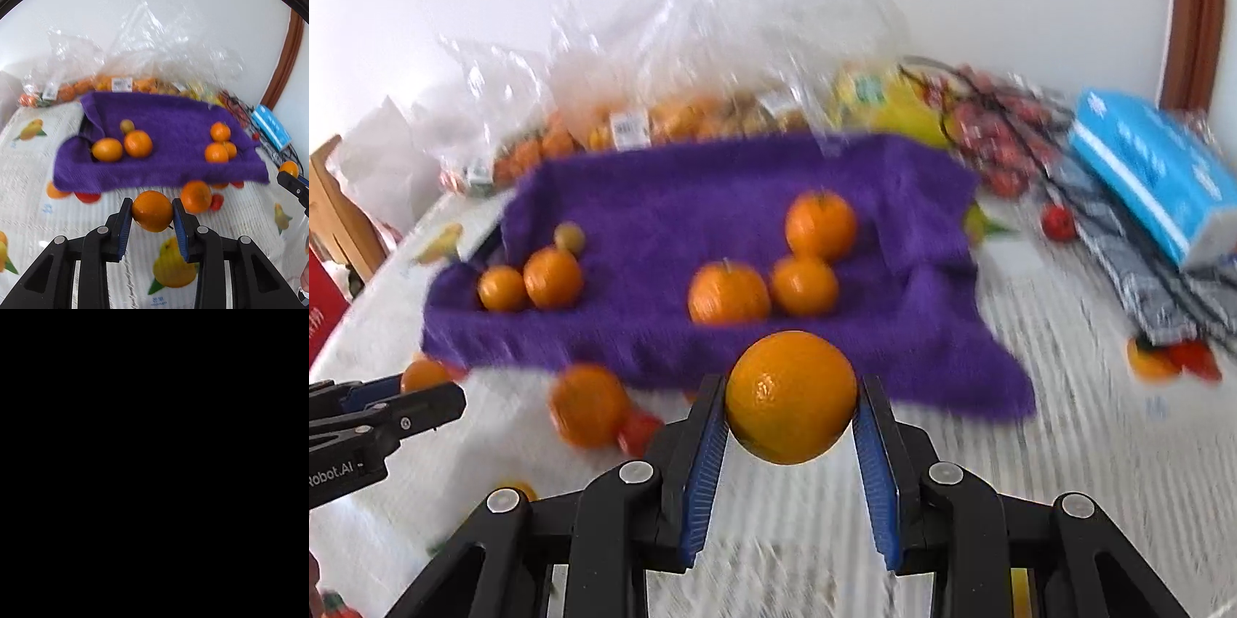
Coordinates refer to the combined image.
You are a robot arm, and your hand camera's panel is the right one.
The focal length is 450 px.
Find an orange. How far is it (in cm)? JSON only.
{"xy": [791, 397], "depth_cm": 10.2}
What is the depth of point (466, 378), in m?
0.239
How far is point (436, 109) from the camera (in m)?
0.538
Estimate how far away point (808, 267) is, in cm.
23.8
